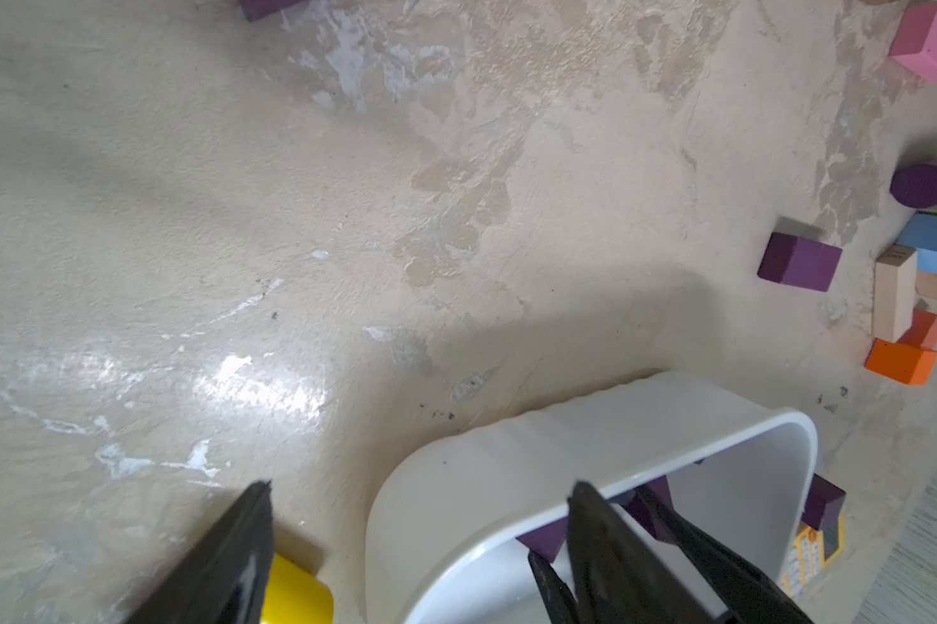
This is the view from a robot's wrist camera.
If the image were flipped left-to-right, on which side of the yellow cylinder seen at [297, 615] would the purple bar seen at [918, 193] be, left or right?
Left

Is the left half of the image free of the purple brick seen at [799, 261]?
Yes

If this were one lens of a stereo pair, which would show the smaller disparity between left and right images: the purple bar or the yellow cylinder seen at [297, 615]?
The purple bar

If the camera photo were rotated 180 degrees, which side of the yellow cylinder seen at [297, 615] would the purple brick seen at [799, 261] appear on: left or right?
Left

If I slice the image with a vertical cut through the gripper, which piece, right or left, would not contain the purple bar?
Left

